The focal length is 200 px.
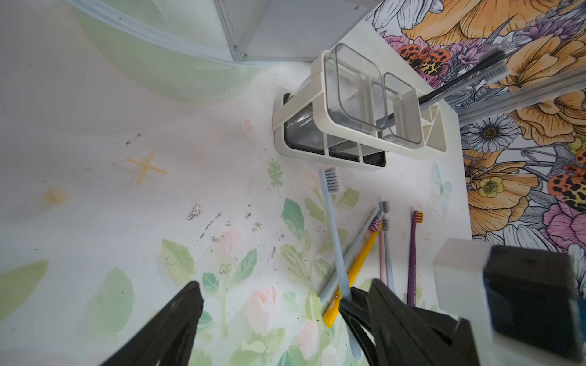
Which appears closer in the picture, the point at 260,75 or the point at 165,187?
the point at 165,187

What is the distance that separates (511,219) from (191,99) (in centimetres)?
84.4

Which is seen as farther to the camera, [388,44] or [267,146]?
[388,44]

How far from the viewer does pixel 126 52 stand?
0.662 feet

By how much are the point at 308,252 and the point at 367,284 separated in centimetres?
12.9

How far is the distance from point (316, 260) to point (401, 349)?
8.53 inches

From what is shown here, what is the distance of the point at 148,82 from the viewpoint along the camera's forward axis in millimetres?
207

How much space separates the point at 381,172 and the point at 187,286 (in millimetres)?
390

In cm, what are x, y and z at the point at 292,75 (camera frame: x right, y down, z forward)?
(0.9, -14.7, 31.5)

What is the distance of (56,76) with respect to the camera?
171 millimetres

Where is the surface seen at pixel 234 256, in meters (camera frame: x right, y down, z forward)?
(-0.057, 0.081, 0.224)

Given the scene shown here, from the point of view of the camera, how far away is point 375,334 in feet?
0.290

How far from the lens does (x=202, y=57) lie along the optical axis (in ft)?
0.796

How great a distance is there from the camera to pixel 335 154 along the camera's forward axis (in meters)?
0.313

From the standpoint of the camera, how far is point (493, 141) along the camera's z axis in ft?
2.157

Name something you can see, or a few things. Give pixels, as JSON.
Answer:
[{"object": "clear square cup", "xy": [354, 92]}]

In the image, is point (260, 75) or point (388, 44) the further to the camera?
point (388, 44)

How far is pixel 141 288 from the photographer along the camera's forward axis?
0.177 meters
